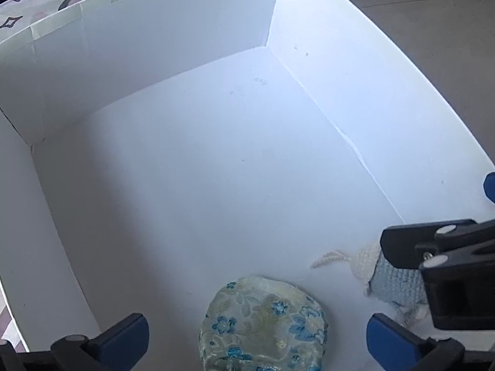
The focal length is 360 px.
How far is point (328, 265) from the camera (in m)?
0.27
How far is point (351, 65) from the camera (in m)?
0.25
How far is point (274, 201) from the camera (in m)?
0.28
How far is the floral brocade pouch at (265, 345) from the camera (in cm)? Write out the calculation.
Real span ≈ 8.0 cm
Edge pixels: (199, 343), (324, 348)
Span in the image = √((324 - 199)² + (348 - 343)²) = 125 px
Depth = focal length · real span / span in the image = 360 · 8.0 / 125 = 23.0 cm
